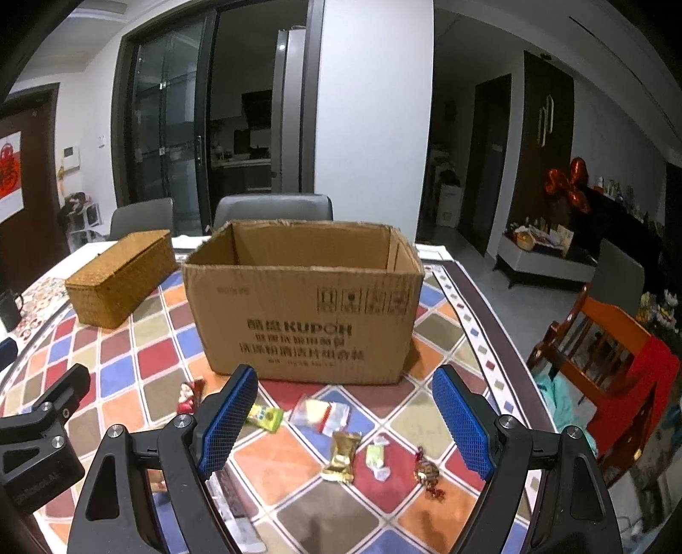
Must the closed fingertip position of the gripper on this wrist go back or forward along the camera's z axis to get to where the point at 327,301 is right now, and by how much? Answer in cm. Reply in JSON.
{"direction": "forward", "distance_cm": 10.0}

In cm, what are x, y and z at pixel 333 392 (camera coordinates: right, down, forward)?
(-1.4, 11.4, 29.0)

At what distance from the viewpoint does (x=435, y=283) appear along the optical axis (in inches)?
20.61

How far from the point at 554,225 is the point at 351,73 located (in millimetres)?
2312

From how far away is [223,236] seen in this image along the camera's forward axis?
313 mm

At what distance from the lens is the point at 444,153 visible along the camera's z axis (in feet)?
10.98

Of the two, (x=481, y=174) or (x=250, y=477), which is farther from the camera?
(x=481, y=174)

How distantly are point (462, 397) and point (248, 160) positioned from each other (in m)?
3.72

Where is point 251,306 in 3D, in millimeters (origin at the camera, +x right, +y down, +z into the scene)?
(-86, 12, 233)

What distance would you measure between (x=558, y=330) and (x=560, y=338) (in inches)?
0.94

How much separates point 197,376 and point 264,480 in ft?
0.54

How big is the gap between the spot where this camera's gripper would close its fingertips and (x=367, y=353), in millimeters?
139

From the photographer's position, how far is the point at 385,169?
127.9 centimetres

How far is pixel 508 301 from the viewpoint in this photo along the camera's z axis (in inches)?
72.95

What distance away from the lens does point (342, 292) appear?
0.23 meters

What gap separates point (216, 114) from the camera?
2.73 meters

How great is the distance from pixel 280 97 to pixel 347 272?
163.5cm

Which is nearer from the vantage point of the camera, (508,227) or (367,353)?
(367,353)

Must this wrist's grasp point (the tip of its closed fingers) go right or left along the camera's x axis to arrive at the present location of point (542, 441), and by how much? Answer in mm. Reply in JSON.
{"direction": "right", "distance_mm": 65}

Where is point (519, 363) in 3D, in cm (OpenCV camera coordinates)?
(26.3, 10.5, 32.4)

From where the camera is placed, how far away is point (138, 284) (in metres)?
0.40

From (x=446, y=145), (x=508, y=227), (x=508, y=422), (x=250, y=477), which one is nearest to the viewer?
(x=508, y=422)

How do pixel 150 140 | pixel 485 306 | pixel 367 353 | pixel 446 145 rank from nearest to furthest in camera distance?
pixel 367 353
pixel 485 306
pixel 150 140
pixel 446 145

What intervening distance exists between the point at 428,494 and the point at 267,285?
245mm

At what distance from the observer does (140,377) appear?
0.875 ft

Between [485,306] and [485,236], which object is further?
[485,236]

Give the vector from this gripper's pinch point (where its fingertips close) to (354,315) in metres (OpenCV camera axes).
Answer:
(0.007, -0.017, 0.109)
